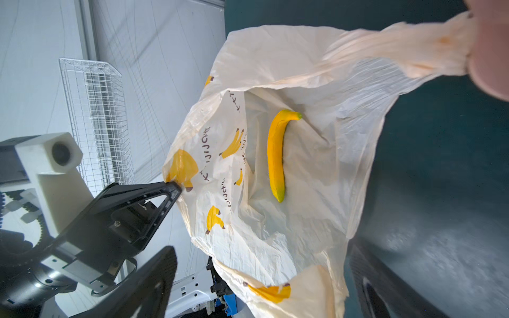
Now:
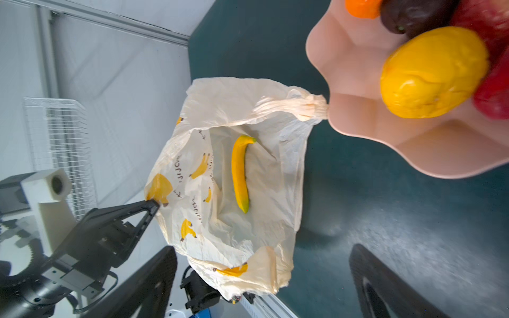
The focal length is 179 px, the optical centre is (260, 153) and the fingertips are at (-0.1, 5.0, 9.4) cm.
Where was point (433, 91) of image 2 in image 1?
out of view
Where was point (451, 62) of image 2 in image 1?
out of view
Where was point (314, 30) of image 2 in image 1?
out of view
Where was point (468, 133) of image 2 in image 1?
out of view
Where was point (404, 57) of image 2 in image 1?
out of view
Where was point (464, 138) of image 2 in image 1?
out of view
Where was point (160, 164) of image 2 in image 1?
[182, 137]
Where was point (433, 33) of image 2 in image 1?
out of view
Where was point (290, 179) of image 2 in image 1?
[348, 170]
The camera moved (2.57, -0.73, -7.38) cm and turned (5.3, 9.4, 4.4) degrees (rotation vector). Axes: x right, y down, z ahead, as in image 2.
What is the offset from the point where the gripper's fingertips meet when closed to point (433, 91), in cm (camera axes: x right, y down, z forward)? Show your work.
In image 1: out of view, so can't triangulate
Depth ≈ 12.9 cm
Right of the camera ≈ 12.5 cm
Down from the camera ≈ -4.2 cm
Offset = (right, down, depth) − fingertips = (12.5, -4.2, 12.9) − (-0.1, 5.0, 9.4) = (12.6, -9.2, 3.5) cm
Is that point where the fingertips would close? no
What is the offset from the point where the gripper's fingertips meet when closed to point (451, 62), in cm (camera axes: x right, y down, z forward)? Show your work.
In image 1: out of view, so can't triangulate
Depth ≈ 12.0 cm
Right of the camera ≈ 12.9 cm
Down from the camera ≈ -5.7 cm
Offset = (right, down, depth) − fingertips = (12.9, -5.7, 12.0) − (-0.1, 5.0, 9.4) = (13.0, -10.7, 2.6) cm
Is that point where the fingertips would close? no
